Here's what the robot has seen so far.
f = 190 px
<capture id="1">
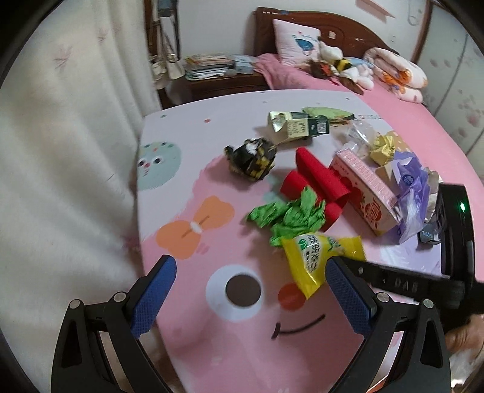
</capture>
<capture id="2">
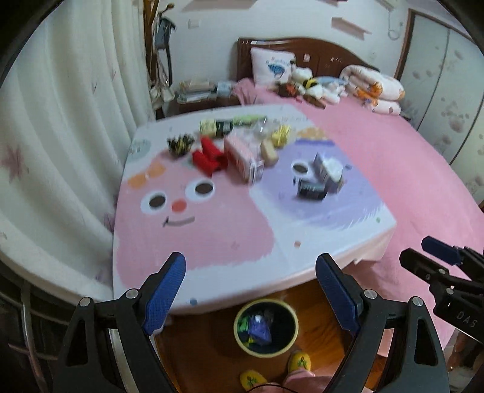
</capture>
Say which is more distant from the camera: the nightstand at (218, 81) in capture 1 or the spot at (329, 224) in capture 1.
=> nightstand at (218, 81) in capture 1
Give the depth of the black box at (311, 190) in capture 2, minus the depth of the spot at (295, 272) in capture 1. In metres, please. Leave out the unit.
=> 0.235
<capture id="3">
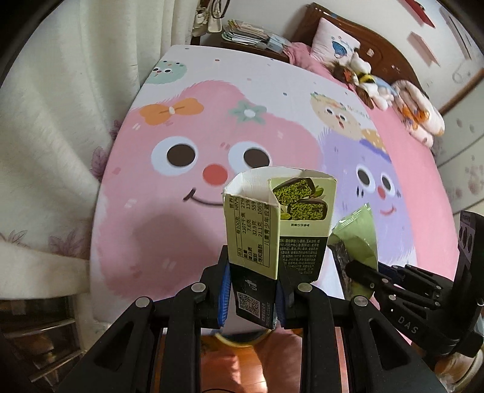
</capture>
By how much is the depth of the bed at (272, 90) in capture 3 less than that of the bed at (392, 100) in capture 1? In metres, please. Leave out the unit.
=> 0.590
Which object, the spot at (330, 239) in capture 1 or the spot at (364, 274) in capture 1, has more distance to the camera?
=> spot at (330, 239) in capture 1
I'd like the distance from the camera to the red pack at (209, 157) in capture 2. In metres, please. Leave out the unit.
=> 0.448
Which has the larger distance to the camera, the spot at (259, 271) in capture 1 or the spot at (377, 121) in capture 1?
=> spot at (377, 121) in capture 1
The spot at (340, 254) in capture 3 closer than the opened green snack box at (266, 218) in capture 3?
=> no
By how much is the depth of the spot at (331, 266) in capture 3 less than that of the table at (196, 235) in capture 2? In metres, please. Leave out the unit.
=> 0.139
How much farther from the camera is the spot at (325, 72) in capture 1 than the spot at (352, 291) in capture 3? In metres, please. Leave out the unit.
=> 0.678
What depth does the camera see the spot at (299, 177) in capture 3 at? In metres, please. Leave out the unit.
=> 0.092
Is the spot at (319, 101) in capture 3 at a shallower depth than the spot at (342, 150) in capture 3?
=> no
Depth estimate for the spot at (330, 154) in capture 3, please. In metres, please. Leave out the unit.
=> 0.296
